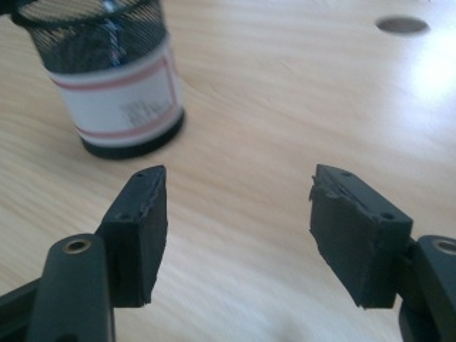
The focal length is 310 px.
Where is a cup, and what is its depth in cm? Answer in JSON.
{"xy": [101, 39], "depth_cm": 16.5}
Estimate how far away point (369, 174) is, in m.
0.192
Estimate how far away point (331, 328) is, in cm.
13.5
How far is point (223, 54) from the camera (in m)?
0.320
